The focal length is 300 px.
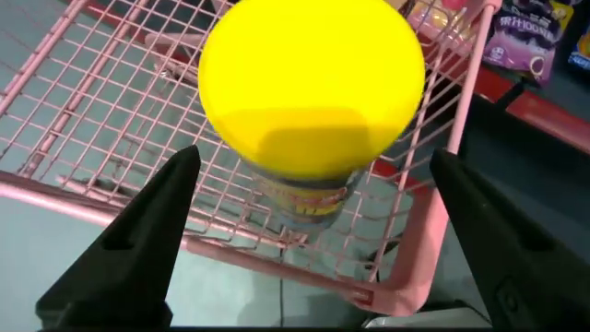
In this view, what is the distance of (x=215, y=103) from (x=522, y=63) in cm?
53.7

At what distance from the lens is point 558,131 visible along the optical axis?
0.487 m

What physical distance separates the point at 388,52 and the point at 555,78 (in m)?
0.545

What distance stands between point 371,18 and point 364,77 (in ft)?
0.070

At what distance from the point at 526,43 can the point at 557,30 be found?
0.229ft

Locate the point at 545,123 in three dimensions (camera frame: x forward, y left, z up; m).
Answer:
(0.485, -0.401, 0.074)

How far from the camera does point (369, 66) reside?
8.9 centimetres

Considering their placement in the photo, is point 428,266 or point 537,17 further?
point 537,17

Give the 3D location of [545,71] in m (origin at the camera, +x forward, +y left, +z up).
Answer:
(0.461, -0.381, 0.149)

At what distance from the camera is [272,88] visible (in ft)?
0.293

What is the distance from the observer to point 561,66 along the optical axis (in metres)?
0.477

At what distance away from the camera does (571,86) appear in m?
0.469

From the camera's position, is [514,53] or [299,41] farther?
[514,53]

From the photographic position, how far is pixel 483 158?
892 mm

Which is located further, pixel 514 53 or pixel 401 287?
pixel 514 53

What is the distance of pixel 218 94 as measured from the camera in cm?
9.2

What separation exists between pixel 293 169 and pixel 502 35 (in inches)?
21.10

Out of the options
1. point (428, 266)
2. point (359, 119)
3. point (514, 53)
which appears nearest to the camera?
point (359, 119)

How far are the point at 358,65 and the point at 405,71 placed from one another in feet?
0.047

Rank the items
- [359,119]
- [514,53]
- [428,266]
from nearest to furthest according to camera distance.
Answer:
[359,119]
[428,266]
[514,53]

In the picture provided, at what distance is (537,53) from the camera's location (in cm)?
46.1

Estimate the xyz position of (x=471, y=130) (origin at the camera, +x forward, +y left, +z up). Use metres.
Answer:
(0.902, -0.524, 0.115)

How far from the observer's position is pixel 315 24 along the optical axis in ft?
0.309
